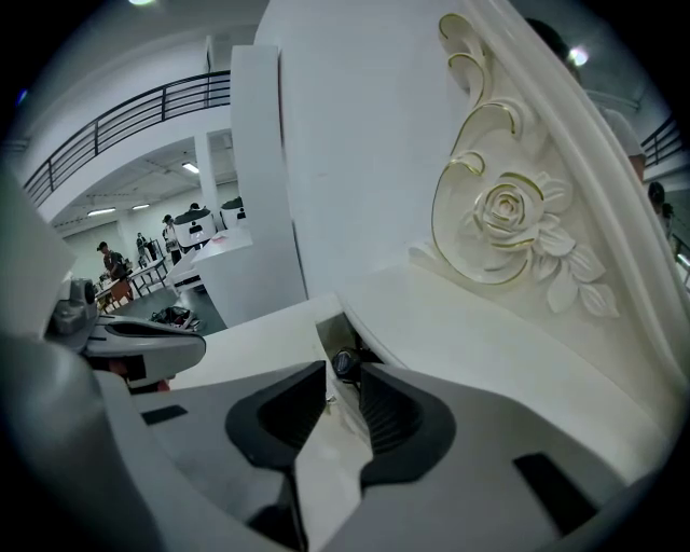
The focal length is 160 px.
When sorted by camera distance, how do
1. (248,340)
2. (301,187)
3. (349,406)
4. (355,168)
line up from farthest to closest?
(301,187) > (355,168) > (248,340) > (349,406)

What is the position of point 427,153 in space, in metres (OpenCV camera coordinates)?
(0.115, -0.180, 0.177)

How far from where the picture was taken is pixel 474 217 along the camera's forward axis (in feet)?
0.40

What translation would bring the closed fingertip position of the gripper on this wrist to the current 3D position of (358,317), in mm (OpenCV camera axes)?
(19, -21, 40)

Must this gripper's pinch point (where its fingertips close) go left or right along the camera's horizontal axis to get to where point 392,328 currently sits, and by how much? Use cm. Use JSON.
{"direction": "right", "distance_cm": 4.7}

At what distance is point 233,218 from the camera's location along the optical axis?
1758 millimetres

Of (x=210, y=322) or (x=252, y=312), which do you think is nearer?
(x=252, y=312)

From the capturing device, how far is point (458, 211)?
0.14m

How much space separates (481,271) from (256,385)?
213 mm

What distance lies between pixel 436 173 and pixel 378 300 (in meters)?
0.19

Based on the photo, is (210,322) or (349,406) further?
(210,322)

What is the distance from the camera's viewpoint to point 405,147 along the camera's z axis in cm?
20.0

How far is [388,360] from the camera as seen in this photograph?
0.11 m

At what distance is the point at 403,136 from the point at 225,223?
238.4cm

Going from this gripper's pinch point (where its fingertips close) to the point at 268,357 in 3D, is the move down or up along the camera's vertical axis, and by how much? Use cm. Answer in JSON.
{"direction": "down", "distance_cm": 5.4}

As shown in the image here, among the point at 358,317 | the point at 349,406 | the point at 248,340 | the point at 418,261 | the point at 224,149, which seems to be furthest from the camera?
the point at 224,149

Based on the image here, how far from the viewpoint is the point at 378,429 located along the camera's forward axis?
7.4 cm

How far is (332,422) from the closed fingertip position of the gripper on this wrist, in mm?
95

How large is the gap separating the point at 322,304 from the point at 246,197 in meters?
0.76

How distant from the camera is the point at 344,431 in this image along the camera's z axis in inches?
5.03

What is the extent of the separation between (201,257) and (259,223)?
384 millimetres

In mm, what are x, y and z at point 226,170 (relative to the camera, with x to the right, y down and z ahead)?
(-2998, -2858, 3113)

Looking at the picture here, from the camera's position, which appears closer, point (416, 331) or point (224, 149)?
point (416, 331)

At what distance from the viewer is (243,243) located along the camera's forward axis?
0.85 m

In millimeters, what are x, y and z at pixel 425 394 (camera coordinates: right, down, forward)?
(36, 50, 61)

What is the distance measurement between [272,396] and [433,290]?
0.606 feet

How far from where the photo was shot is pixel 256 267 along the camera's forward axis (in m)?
0.88
